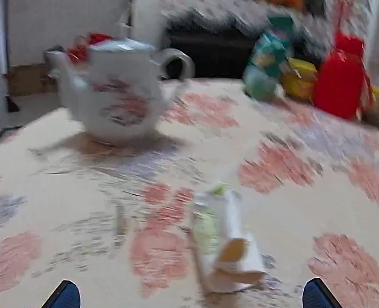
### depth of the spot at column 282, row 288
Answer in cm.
19.8 cm.

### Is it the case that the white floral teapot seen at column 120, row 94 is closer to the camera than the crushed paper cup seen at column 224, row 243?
No.

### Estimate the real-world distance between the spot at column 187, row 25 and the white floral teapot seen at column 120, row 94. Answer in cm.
I get 205.4 cm.

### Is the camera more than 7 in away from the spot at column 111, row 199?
Yes.

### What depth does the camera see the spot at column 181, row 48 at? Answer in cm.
Estimated at 207.4 cm.

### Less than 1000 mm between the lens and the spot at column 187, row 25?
No.

